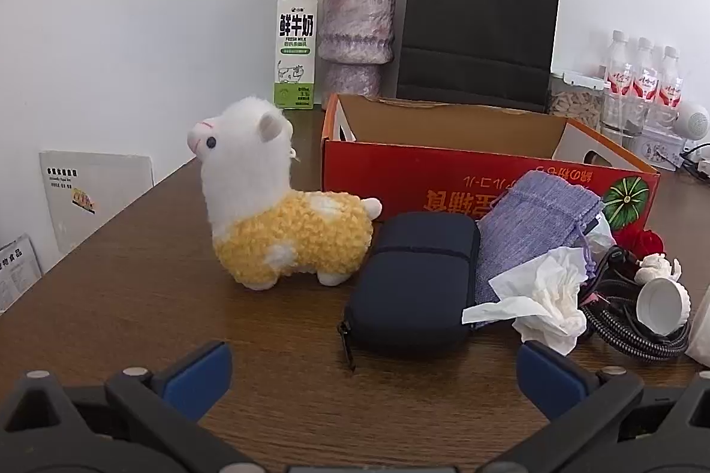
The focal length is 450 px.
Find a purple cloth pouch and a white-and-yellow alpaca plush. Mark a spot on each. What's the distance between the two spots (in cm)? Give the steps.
Purple cloth pouch: pixel (541, 222), depth ≈ 29.0 cm
White-and-yellow alpaca plush: pixel (283, 216), depth ≈ 26.9 cm
Gap across the image ≈ 16.8 cm
Depth gap = 29.0 - 26.9 = 2.1 cm
Total distance = √(gap across the image² + depth gap²) = √(16.8² + 2.1²) = 16.9 cm
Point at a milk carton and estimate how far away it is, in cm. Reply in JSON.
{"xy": [296, 45], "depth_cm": 72.7}
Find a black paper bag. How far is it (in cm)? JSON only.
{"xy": [481, 24], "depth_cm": 66.3}
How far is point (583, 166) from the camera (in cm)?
36.7
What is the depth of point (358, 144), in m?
0.355
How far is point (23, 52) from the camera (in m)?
0.870
